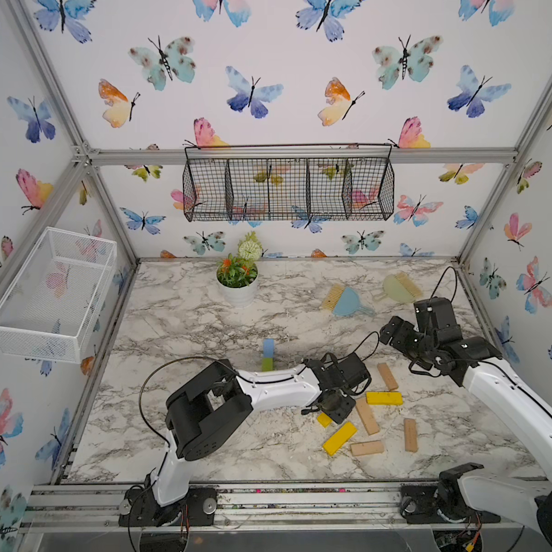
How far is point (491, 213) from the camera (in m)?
1.087
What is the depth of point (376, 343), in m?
0.798
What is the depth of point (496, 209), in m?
1.075
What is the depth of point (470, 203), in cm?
108.3
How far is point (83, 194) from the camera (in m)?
0.993
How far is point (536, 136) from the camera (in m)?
0.898
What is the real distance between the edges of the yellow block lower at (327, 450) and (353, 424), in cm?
9.1
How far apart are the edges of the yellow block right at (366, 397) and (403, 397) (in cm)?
9.5
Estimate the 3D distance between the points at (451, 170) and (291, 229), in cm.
51.2
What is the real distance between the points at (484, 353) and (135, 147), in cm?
97.2
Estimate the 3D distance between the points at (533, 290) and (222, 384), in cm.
87.8
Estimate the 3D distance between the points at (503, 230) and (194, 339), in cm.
99.0
